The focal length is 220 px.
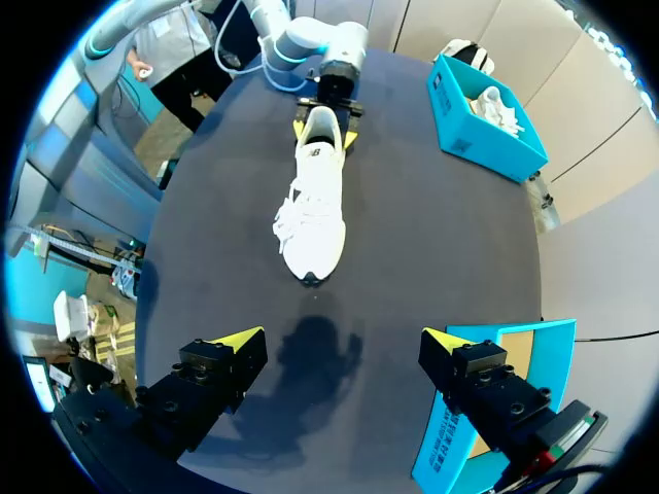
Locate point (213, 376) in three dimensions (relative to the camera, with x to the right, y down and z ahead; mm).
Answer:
(-49, 46, 60)

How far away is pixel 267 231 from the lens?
0.37m

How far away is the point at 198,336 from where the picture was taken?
1.015ft

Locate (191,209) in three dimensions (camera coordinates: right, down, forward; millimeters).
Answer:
(-319, -91, 363)

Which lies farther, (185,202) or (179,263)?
(185,202)

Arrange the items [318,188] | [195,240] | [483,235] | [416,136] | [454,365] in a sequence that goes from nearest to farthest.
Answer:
[454,365]
[318,188]
[195,240]
[483,235]
[416,136]

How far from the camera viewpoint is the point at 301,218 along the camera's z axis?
12.33 inches

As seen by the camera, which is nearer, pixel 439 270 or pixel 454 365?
pixel 454 365

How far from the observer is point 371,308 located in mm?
355

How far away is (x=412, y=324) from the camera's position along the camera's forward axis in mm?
354

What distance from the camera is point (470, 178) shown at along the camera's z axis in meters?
0.45

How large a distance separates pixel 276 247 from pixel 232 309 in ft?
0.44

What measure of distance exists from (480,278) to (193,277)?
570mm

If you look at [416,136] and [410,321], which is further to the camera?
[416,136]

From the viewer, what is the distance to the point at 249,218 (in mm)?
371

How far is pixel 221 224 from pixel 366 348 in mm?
344

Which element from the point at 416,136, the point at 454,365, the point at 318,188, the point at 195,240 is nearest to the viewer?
the point at 454,365

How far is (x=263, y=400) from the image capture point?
0.971ft

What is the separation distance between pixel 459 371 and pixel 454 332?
0.32 metres

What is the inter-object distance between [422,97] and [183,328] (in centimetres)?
85.7

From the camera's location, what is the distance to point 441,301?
369 mm

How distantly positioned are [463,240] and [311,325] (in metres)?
0.34

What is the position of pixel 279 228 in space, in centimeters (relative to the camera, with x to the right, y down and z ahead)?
(-10.2, -3.8, 32.9)
